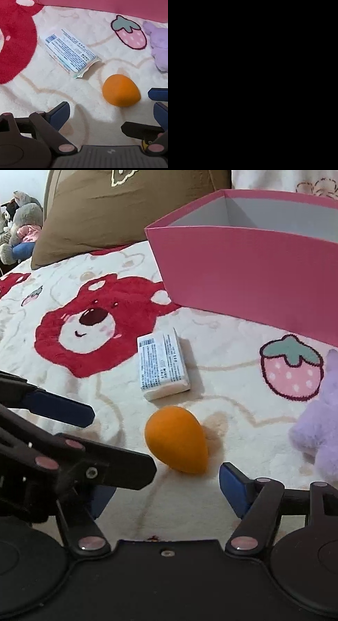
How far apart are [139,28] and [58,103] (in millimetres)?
201

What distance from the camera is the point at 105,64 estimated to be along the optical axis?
22.0cm

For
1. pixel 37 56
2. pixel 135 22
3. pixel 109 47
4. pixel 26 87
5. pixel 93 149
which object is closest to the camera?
pixel 93 149

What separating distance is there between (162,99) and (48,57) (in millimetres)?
164

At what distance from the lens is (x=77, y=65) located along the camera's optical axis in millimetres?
189

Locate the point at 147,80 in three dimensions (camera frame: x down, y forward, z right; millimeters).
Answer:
(-4, 220, 96)

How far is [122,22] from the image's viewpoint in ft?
0.85

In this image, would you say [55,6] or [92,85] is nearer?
[92,85]

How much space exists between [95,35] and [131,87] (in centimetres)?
10.8

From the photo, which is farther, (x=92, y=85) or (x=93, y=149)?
(x=92, y=85)

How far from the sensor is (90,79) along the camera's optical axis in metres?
0.20

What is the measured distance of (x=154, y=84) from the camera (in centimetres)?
21.9

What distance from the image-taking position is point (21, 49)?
0.20 m

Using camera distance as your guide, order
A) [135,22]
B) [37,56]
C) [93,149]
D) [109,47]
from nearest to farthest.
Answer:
[93,149]
[37,56]
[109,47]
[135,22]

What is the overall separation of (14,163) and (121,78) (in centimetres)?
15.5

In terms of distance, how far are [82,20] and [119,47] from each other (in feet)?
0.26

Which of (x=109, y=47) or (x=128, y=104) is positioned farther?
(x=109, y=47)

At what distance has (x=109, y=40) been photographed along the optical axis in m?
0.24

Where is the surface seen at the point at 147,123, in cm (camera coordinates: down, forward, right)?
(5.6, 19.2, 8.5)

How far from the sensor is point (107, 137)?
0.585ft

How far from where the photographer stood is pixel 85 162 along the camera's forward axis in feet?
0.18

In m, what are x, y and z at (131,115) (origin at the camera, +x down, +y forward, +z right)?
(0.044, 0.194, 0.061)
